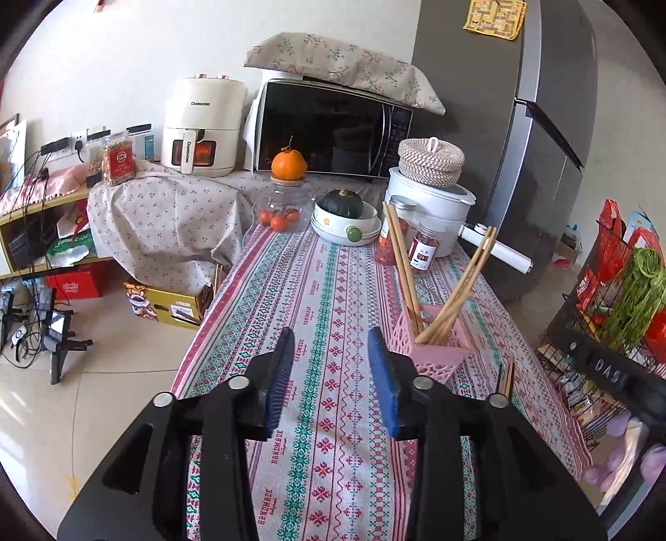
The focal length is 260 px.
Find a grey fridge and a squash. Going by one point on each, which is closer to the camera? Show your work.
Grey fridge: at (519, 102), depth: about 46.0 cm
Squash: at (345, 203), depth: about 57.2 cm
Compare the depths: 46.0 < 57.2
Closer: grey fridge
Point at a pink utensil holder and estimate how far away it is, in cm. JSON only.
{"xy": [436, 361], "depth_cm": 25.0}
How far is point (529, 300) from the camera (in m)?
1.127
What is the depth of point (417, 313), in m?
0.287
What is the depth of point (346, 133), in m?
0.637
